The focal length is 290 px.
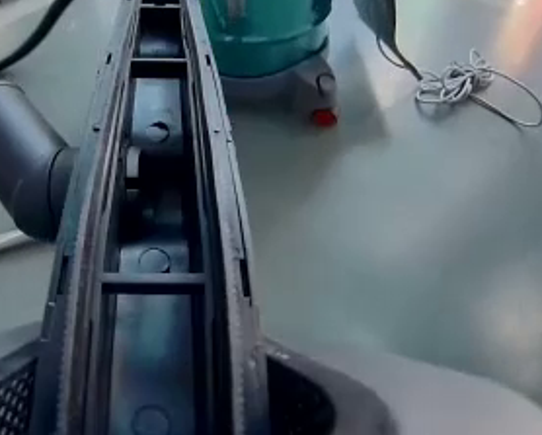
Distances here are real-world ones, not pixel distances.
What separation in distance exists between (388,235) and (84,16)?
3.430 feet

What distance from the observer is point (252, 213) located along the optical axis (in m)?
0.486

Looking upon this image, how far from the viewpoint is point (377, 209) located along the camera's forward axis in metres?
0.507

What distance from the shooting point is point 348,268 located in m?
0.466

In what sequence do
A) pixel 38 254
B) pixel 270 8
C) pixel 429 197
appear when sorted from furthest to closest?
pixel 429 197, pixel 38 254, pixel 270 8

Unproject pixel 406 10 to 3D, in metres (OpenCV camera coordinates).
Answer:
(0.423, -0.547, 0.745)

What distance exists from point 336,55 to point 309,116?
0.206m

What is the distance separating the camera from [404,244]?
1.602ft

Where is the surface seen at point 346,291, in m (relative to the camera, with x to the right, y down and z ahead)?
(0.111, 0.107, 0.453)

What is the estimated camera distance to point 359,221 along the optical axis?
49.7 cm

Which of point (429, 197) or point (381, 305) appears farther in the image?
point (429, 197)

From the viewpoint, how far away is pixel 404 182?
531 millimetres

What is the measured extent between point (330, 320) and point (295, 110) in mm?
376

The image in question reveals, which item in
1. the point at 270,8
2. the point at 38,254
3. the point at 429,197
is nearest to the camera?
the point at 270,8

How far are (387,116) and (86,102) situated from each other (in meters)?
0.651

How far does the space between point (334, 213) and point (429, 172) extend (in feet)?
0.666

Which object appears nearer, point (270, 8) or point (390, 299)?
point (270, 8)

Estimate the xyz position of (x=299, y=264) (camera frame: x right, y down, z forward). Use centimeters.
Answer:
(4.3, 6.9, 46.2)

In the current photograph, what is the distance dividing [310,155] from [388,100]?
0.224 metres

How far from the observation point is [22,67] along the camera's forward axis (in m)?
0.592

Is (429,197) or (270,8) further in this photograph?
(429,197)

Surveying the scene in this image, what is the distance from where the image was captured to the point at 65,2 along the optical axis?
42.5 cm

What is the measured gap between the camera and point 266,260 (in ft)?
1.506
